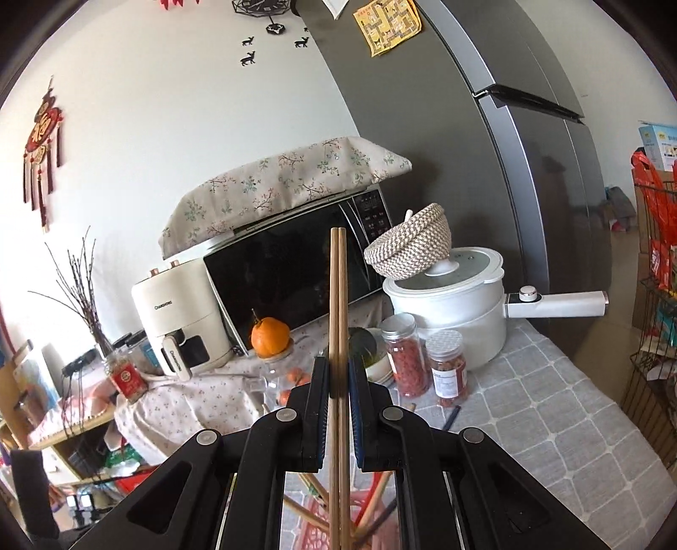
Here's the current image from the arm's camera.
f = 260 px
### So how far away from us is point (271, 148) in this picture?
~30.8 in

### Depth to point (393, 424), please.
~2.8 in

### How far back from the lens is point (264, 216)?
~20.2 in

